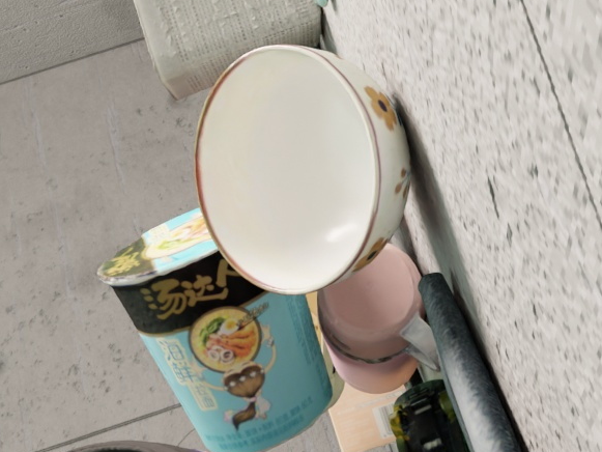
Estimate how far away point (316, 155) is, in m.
0.418
